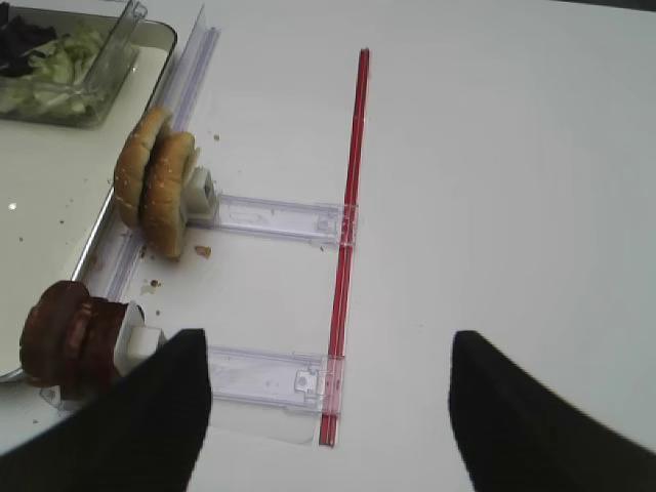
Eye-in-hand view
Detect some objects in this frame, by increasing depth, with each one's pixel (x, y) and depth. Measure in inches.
1. brown bread bun: [131, 168]; 12.7 in
2. brown bread bun: [164, 219]; 13.2 in
3. red stick: [336, 347]; 14.0 in
4. clear plastic container: [86, 101]; 17.3 in
5. green lettuce: [66, 59]; 17.9 in
6. metal tray: [149, 34]; 20.2 in

